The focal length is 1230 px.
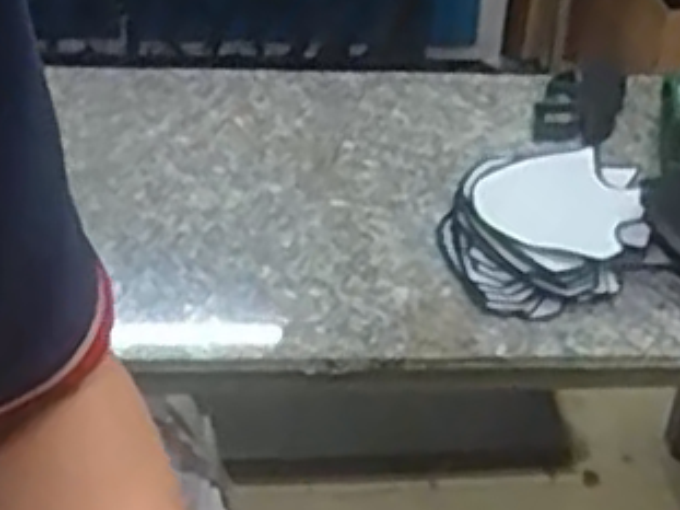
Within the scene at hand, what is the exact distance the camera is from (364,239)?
4.388ft

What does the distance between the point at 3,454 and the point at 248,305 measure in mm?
815

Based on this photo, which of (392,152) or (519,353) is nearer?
(519,353)

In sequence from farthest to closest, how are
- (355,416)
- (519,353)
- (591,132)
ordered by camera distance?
1. (355,416)
2. (591,132)
3. (519,353)

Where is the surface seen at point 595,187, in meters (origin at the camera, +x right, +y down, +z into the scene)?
(0.287, -0.076, 1.361)

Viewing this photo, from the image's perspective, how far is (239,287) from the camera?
126.2 centimetres

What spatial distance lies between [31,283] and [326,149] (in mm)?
1118

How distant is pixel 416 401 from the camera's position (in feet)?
6.700

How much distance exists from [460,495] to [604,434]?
261 millimetres

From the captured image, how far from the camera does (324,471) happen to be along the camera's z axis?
1929 mm

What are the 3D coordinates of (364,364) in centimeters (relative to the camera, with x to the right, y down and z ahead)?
(2.4, 10.6, 120.2)

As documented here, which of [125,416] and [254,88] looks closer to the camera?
[125,416]

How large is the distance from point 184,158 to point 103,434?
3.337 ft

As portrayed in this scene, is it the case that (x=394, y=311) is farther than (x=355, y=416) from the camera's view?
No

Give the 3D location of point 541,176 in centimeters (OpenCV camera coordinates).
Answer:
(22.9, -8.9, 138.3)

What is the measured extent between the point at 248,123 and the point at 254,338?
0.380m

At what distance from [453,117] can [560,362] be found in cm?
41.5

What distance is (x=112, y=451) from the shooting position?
43.5 centimetres

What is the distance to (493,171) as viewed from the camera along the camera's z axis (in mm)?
1390

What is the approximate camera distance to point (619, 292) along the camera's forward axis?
1262 mm

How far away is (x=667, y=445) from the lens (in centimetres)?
198.6

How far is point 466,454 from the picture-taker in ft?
6.620

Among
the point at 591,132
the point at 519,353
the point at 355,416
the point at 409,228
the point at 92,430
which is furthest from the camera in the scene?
the point at 355,416
